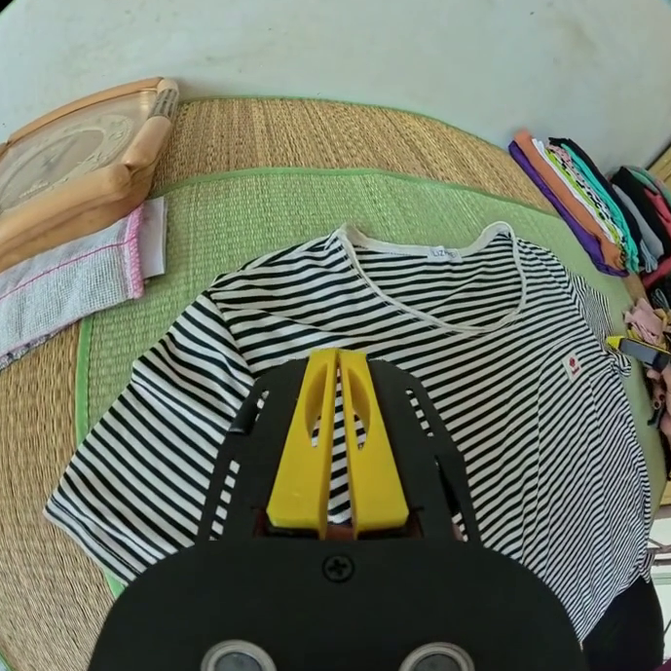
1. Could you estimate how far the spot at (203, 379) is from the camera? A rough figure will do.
~22 centimeters
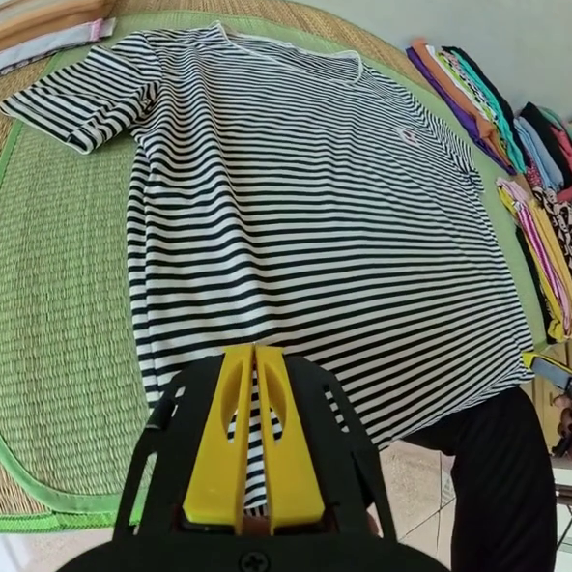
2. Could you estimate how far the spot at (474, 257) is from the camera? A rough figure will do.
~48 centimeters
